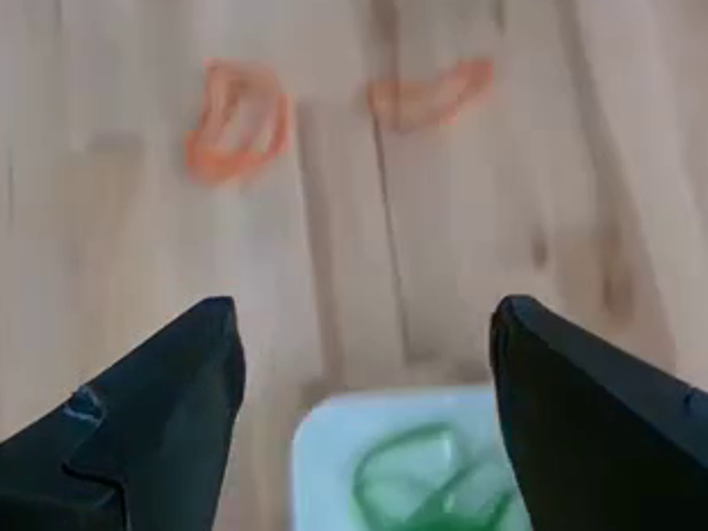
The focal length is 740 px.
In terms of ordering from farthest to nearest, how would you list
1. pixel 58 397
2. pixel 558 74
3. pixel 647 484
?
pixel 558 74, pixel 58 397, pixel 647 484

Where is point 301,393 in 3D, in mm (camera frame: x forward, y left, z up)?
(407, 29, -68)

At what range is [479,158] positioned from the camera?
1.396ft

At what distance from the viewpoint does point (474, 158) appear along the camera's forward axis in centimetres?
42.5

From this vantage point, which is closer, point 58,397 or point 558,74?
point 58,397

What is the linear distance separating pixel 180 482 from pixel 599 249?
383 millimetres

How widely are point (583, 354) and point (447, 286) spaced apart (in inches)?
13.03

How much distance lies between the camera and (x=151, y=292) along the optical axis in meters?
0.408

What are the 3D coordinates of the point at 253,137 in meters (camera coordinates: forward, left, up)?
(0.419, 0.058, 0.074)

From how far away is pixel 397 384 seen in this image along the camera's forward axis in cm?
41.1

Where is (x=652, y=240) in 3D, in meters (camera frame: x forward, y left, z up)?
(0.426, -0.167, 0.015)

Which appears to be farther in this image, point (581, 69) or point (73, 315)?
point (581, 69)

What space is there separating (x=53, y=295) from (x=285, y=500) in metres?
0.169

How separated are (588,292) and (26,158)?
0.327m

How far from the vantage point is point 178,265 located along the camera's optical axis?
1.346 ft

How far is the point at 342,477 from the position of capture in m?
0.396

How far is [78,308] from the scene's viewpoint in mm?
405

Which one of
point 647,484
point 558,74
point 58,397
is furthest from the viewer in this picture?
point 558,74

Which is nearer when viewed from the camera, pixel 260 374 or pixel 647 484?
pixel 647 484

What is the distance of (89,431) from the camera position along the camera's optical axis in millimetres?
65

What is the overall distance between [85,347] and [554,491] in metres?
0.357

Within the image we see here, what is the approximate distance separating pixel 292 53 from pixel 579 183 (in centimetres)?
18.1

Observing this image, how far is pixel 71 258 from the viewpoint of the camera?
0.407m
